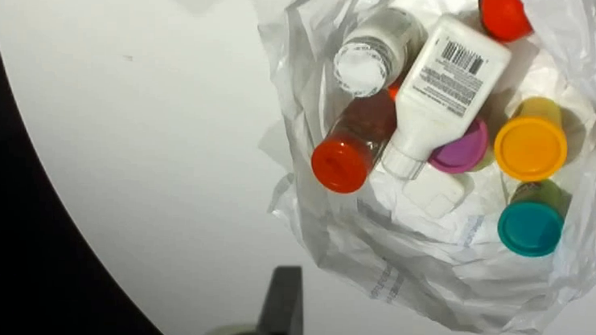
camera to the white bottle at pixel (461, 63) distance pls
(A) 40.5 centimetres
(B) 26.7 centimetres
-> (A)
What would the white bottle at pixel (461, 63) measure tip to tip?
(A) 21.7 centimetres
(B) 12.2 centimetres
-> (B)
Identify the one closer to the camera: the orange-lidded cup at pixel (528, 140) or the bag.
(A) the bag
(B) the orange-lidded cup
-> (B)
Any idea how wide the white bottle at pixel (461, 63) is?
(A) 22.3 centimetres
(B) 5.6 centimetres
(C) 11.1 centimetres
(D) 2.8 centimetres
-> (B)
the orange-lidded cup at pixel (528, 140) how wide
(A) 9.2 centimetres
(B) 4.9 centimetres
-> (B)
